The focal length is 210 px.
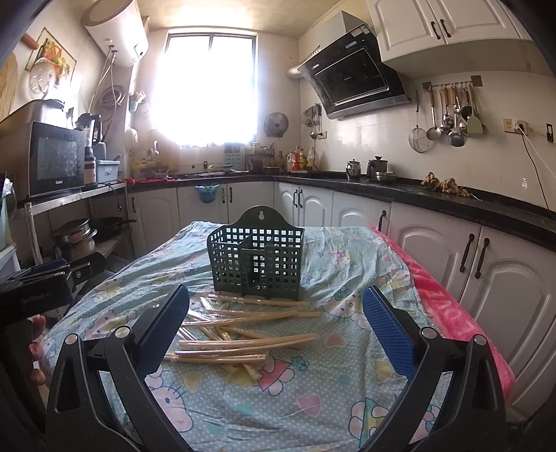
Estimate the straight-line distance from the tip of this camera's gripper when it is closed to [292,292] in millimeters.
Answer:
266

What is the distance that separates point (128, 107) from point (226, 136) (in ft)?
3.675

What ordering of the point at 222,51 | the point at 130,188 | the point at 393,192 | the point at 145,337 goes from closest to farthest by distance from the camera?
1. the point at 145,337
2. the point at 393,192
3. the point at 130,188
4. the point at 222,51

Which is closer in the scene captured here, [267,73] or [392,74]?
[392,74]

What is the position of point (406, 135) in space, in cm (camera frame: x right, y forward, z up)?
(84.9, 110.3, 60.5)

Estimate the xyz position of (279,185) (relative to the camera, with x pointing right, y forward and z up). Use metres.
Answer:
(0.025, 1.743, 0.355)

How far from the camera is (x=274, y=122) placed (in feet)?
7.186

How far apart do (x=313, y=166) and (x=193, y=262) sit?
1.774 meters

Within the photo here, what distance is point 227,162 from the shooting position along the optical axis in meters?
2.132

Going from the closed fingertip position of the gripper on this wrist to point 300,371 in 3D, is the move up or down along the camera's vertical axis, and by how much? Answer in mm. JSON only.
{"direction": "down", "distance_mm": 142}

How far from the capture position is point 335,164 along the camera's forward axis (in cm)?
185.6

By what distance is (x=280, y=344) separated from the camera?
10.20 inches

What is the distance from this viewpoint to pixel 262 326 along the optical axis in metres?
0.311

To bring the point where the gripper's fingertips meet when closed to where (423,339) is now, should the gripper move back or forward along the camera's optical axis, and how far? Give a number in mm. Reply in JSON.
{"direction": "back", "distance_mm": 71}

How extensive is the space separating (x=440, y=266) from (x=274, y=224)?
58.9 centimetres

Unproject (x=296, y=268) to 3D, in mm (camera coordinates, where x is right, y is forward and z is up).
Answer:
(35, 363, -69)

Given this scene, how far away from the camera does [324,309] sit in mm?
348

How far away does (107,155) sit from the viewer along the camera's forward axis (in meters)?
1.385

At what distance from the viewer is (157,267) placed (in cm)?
48.4

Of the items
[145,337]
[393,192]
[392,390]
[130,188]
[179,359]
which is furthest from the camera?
[130,188]

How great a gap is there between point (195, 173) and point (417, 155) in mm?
1979

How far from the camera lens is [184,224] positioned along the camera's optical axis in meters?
1.611

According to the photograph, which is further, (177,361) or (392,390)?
(177,361)

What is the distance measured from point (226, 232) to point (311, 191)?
95.4cm

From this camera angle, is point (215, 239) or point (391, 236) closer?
point (215, 239)

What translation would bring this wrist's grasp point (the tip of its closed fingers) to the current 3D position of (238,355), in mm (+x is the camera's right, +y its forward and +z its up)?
(-51, 113, -130)

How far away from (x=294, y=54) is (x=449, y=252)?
2814 millimetres
